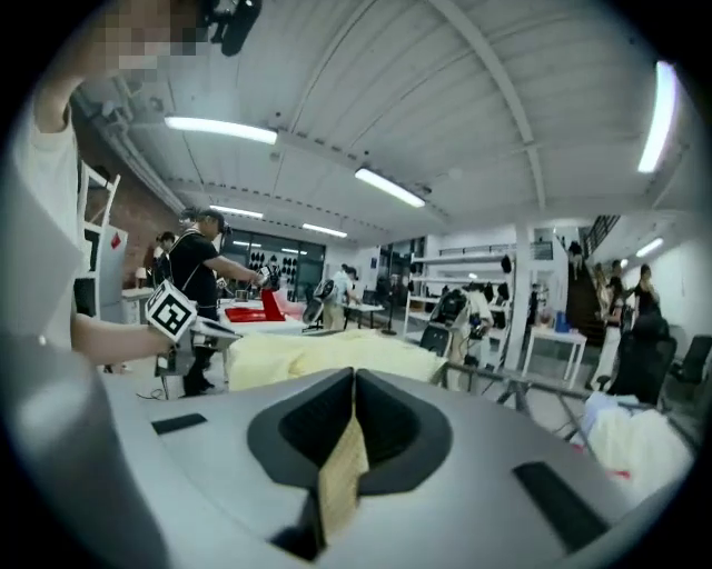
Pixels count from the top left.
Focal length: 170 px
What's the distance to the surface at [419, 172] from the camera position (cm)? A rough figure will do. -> 213 centimetres
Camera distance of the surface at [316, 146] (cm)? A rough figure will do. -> 172 centimetres
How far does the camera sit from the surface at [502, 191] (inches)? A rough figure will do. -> 79 inches
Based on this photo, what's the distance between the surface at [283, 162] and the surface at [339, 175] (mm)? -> 924 millimetres
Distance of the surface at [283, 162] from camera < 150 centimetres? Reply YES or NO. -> NO
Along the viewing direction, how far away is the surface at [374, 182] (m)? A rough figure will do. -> 2.02 metres
